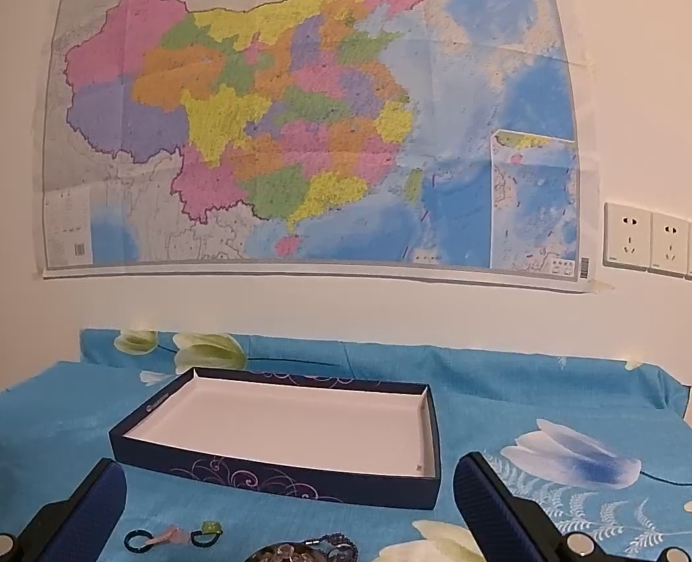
<question>Estimate the distance between the camera and the surface at (191, 313).
A. 302 mm
B. 592 mm</question>
<answer>B</answer>
<question>Estimate the distance between the camera and the surface at (17, 135).
A. 57 mm
B. 125 mm
C. 598 mm
D. 273 mm</question>
<answer>C</answer>
<question>Estimate the distance between the camera and the surface at (344, 483).
A. 278 mm
B. 575 mm</question>
<answer>A</answer>
